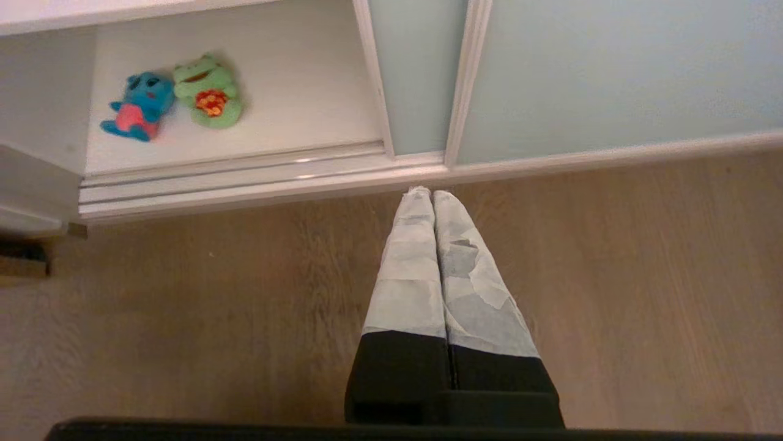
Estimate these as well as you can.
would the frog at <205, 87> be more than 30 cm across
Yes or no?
no

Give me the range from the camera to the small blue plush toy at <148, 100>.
around 91.4 cm

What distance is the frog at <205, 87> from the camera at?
around 92.3 cm

